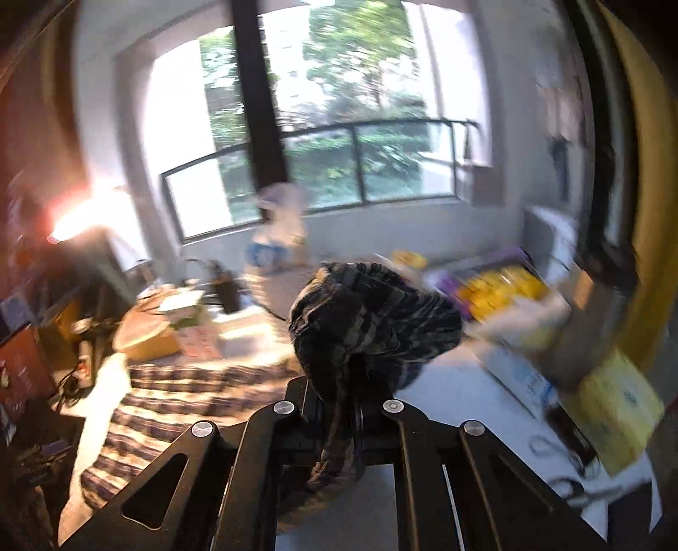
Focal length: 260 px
distance from camera to the spot at pixel (207, 233) ... 78 inches
the spot at pixel (301, 423) range from camera ... 3 inches
the spot at pixel (138, 149) depth (from camera) ... 52 inches
nearer of the spot at pixel (270, 208) and the spot at pixel (452, 447) ... the spot at pixel (452, 447)
range offset the spot at pixel (340, 514) behind the spot at pixel (263, 438) ... 4 inches
